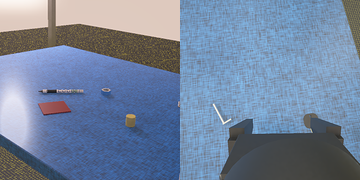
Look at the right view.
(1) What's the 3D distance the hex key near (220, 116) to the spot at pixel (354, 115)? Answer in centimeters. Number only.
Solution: 21.8
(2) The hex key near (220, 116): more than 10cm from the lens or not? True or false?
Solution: True.
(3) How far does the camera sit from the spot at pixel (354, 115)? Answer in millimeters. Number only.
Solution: 229
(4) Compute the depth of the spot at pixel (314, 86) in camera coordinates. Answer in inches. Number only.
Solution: 9.5
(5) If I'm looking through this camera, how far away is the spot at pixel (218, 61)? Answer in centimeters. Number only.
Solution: 25.5
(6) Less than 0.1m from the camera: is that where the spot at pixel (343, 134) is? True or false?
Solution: False.
